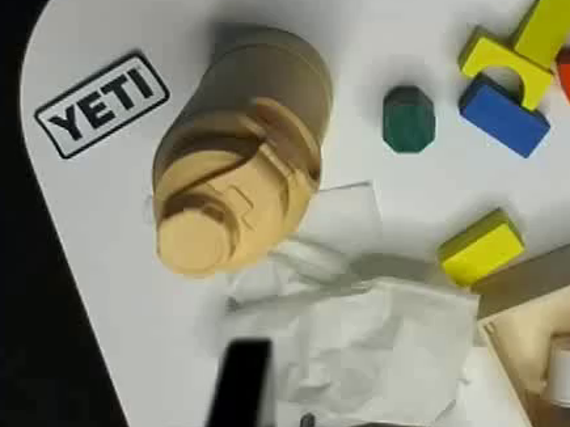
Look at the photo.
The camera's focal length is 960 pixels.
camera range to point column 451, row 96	71.2 cm
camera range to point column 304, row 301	73.8 cm
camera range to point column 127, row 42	72.6 cm
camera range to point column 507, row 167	72.5 cm
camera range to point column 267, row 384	14.6 cm
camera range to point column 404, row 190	74.3 cm
